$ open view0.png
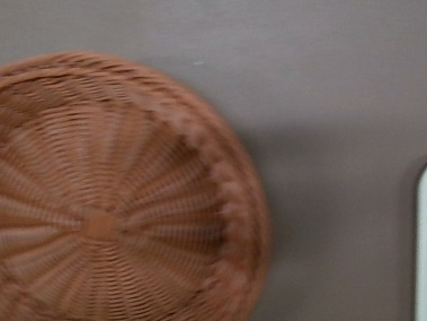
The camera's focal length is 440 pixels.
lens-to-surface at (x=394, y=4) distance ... 364 mm
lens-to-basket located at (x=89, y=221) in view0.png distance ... 405 mm
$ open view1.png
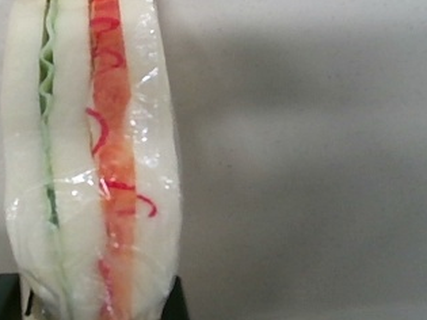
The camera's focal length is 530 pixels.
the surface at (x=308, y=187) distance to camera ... 217 mm
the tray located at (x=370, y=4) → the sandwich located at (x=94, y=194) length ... 123 mm
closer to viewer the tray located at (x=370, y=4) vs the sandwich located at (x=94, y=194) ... The sandwich
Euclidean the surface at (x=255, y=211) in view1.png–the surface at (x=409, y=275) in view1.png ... 72 mm
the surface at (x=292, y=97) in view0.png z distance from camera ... 382 mm
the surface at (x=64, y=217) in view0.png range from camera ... 406 mm
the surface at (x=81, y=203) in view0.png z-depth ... 401 mm
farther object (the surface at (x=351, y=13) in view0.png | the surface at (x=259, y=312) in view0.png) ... The surface at (x=259, y=312) in view0.png
